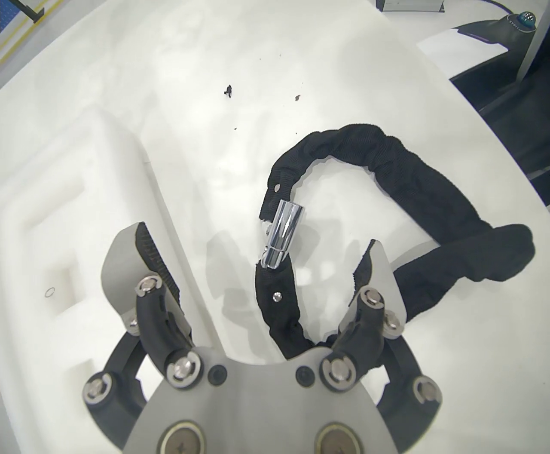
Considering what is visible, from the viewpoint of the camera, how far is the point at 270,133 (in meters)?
0.195

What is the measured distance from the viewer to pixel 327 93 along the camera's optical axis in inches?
7.46

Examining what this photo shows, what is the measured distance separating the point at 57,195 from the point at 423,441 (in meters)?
0.378

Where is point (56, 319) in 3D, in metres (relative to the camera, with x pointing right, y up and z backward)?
(-0.183, -0.079, -0.169)

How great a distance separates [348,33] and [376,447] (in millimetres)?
300

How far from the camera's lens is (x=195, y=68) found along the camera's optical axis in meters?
0.228

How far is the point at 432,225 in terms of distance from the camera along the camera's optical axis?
0.146 m

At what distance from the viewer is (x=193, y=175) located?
8.06 inches

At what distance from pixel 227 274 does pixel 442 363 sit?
176 mm

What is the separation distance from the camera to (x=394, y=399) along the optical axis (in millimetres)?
62

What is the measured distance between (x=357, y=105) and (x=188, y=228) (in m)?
0.193

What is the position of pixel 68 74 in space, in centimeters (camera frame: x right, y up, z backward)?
(-29.9, 24.1, -28.2)

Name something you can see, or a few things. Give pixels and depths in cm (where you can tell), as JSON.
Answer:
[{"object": "foam tray", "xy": [65, 181], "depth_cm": 19.3}, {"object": "table", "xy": [180, 86], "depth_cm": 22.8}, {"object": "black sleeved chain", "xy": [412, 172]}]

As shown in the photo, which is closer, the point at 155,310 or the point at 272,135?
the point at 155,310

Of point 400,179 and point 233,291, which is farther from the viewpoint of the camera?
point 233,291

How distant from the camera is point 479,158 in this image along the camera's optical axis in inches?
6.03

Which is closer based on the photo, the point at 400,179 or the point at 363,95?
the point at 400,179

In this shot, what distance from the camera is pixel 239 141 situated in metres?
0.200
